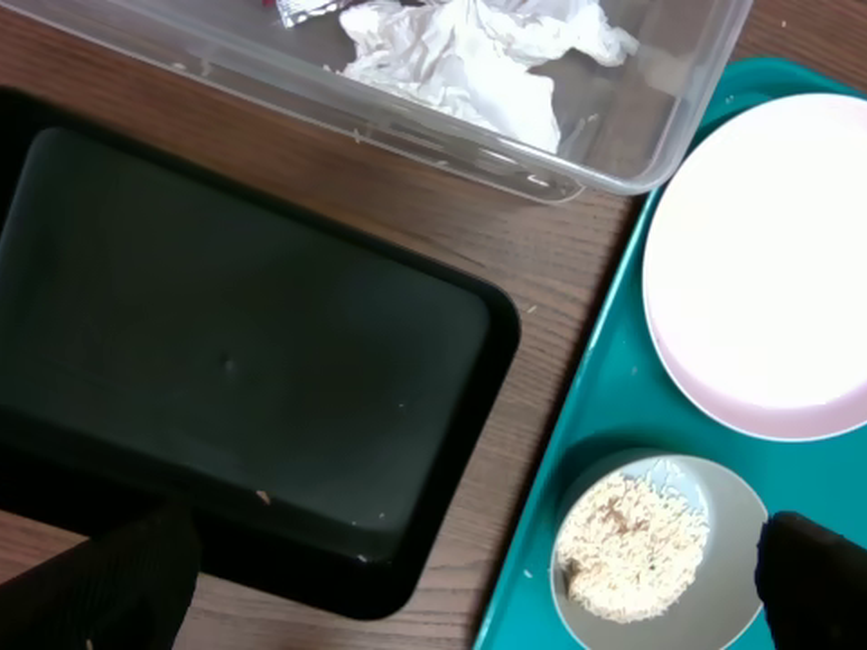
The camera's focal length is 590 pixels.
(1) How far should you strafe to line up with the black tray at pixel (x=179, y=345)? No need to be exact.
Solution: left: 6 inches
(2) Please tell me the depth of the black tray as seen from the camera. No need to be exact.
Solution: 12 inches
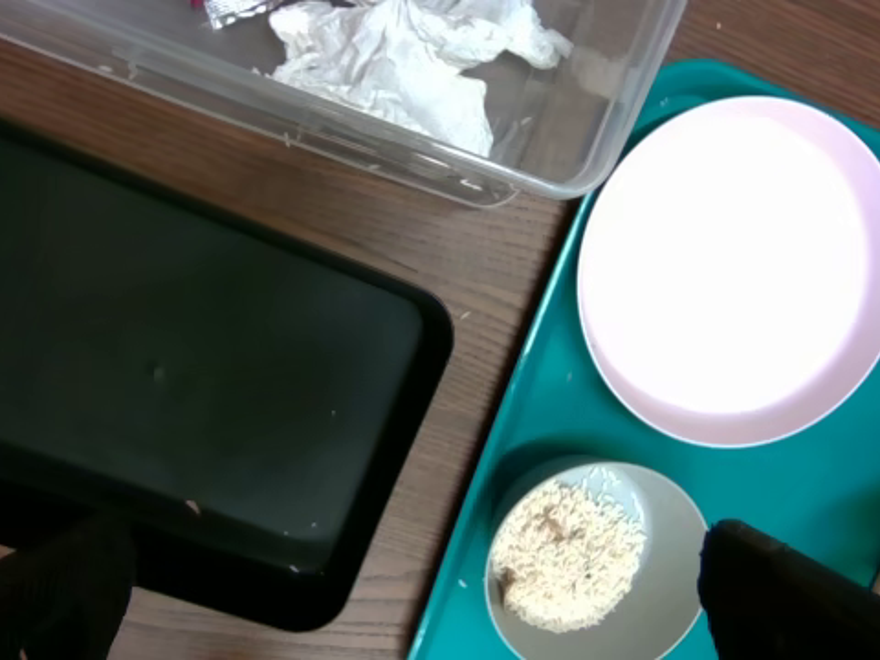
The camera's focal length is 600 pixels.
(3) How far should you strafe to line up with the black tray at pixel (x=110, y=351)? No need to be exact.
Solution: left: 6 inches
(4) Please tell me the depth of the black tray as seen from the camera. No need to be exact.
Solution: 12 inches
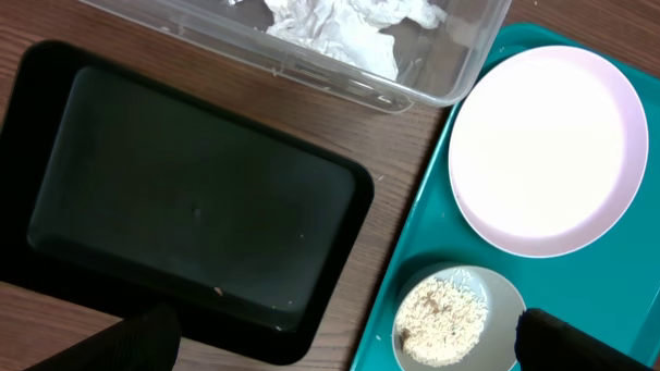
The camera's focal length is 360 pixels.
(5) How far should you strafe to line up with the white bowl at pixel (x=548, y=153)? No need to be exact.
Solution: right: 7 inches
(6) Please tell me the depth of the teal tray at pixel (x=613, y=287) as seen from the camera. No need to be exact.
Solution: 14 inches
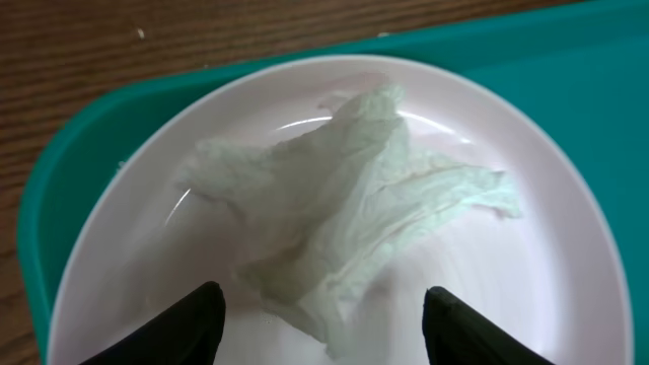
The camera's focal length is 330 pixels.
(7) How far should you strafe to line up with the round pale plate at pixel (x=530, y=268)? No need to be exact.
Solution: right: 3 inches
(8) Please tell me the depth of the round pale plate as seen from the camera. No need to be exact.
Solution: 5 inches
